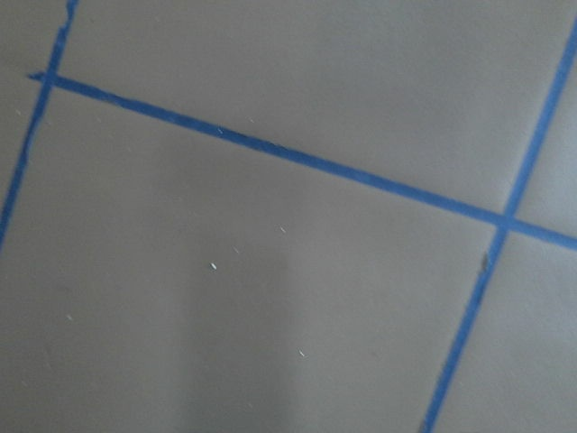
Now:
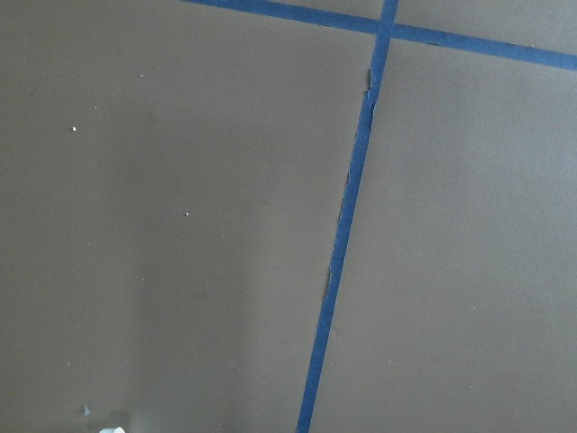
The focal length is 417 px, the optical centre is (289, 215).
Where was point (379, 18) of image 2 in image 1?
[501, 213]
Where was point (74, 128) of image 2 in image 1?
[217, 264]
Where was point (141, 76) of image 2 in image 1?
[285, 229]
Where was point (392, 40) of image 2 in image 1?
[509, 231]
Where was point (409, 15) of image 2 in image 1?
[528, 214]
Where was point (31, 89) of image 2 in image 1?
[185, 225]
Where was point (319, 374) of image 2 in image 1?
out of view
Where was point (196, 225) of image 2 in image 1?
[312, 364]
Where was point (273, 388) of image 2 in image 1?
out of view
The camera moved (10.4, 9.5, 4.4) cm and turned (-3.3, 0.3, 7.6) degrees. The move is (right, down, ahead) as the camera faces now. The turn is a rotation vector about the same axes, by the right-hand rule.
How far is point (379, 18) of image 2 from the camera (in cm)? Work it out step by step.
Same point in image 1: (501, 213)
Lens distortion: small
Corrected for the turn = (501, 213) rotated by (3.3, -0.3, -7.6) degrees = (495, 161)
Parallax in y = 161 - 18 = 143 px
Pixels from centre = 161 - 215 = -54 px
Depth = (focal length * move down - pixels from centre * move ahead) / parallax = (417 * 9.5 - (-54) * 4.4) / 143 = (3961.5 - (-237.6)) / 143 = 4199.1 / 143 = 29.4 cm
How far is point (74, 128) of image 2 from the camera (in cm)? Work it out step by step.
Same point in image 1: (217, 264)
Lens distortion: small
Corrected for the turn = (217, 264) rotated by (3.3, -0.3, -7.6) degrees = (221, 249)
Parallax in x = 221 - 74 = 147 px
Pixels from centre = 221 - 289 = -68 px
Depth = (focal length * move right - pixels from centre * move ahead) / parallax = (417 * 10.4 - (-68) * 4.4) / 147 = (4336.8 - (-299.2)) / 147 = 4636 / 147 = 31.5 cm
